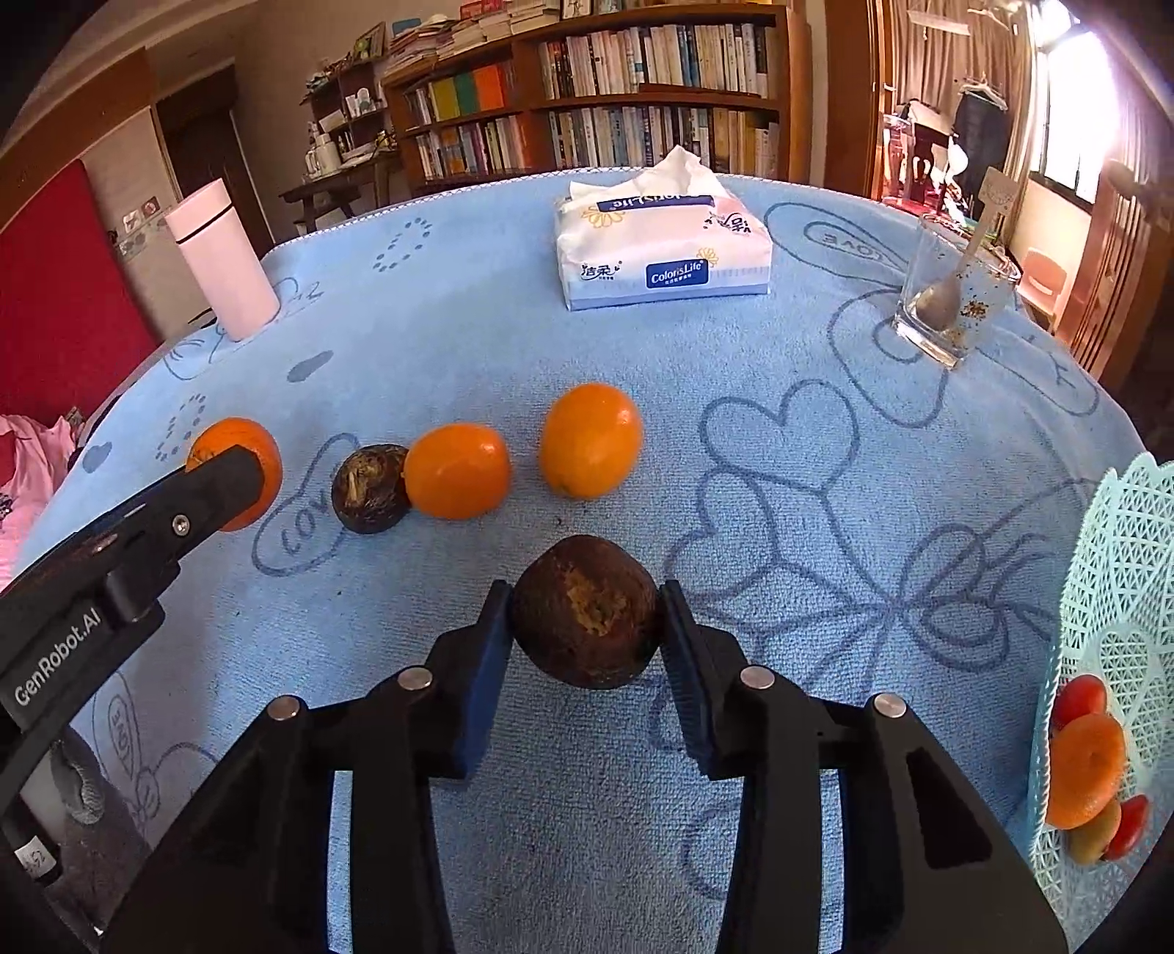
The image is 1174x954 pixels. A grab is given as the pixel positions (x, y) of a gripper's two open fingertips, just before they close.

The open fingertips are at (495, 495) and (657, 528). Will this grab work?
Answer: No

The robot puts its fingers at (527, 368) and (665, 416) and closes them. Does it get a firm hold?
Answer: No

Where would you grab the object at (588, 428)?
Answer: [[525, 419], [683, 478]]

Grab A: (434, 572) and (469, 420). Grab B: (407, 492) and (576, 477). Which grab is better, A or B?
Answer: A

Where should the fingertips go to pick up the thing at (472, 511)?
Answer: [[457, 573], [474, 418]]

